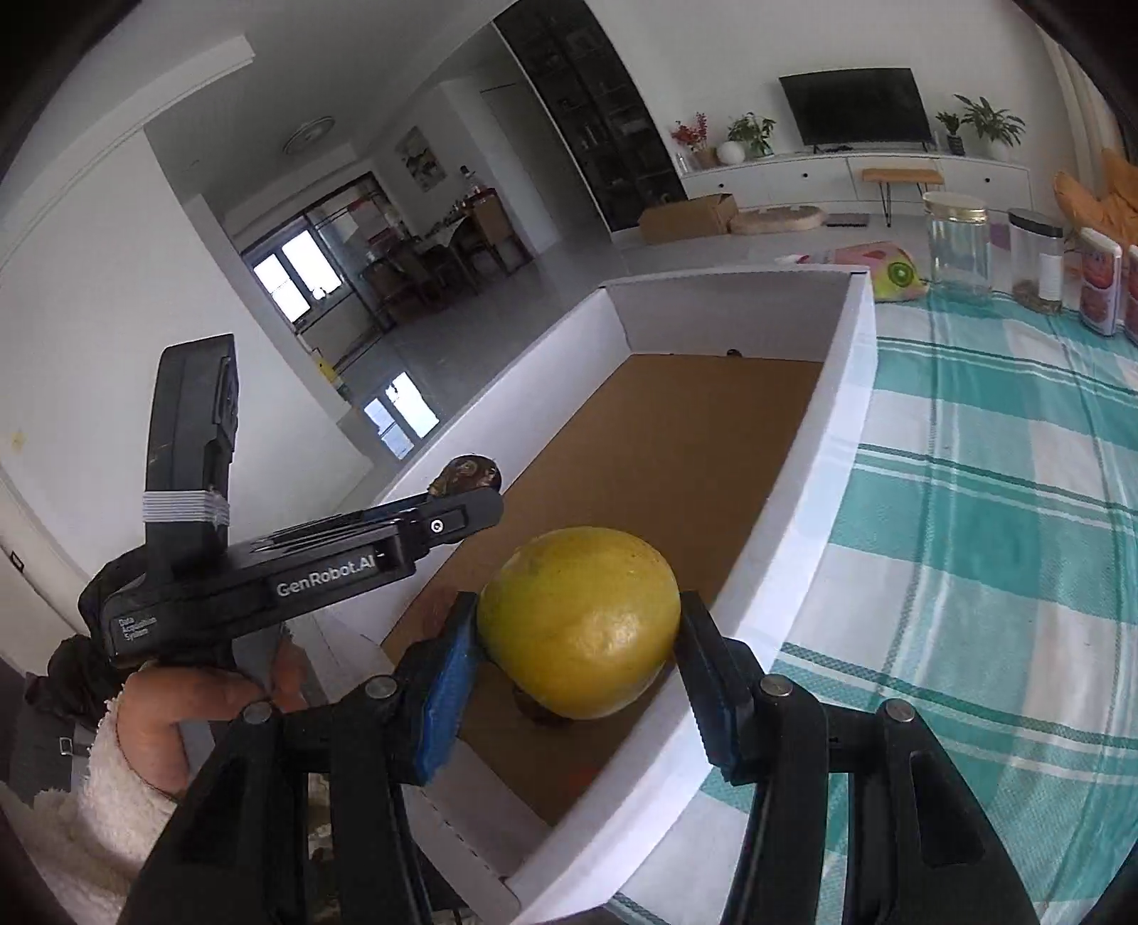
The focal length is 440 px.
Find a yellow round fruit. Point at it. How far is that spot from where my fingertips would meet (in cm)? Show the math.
Where the fingertips would meet: at (579, 610), depth ≈ 12.9 cm
Yellow round fruit: at (578, 617), depth ≈ 9.4 cm
Ahead = object depth − fingertip depth = 9.4 − 12.9 = -3.5 cm
Right of the fingertips ≈ -0.1 cm
Down from the fingertips ≈ -0.8 cm
Total distance = √(ahead² + right² + down²) = √((-3.5)² + (-0.1)² + (-0.8)²) = 3.6 cm
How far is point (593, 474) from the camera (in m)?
0.397
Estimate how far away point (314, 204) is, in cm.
355.2
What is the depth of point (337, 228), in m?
3.901
